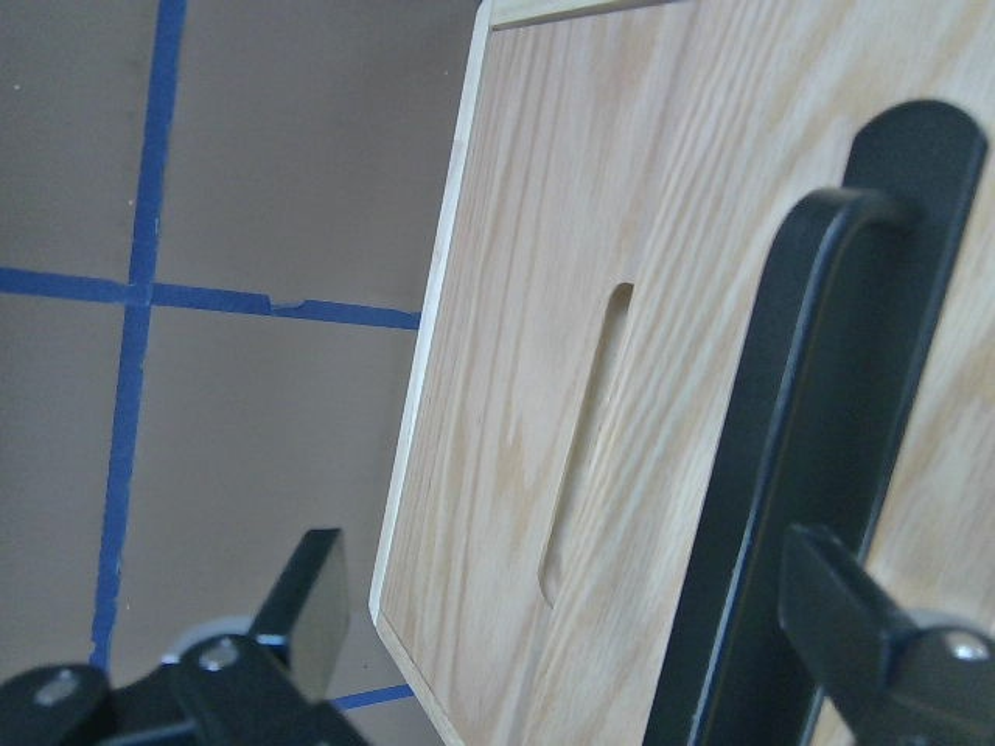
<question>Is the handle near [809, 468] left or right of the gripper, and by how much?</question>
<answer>Right by 4.9 centimetres.</answer>
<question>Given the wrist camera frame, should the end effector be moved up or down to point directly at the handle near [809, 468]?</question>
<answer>Up.</answer>
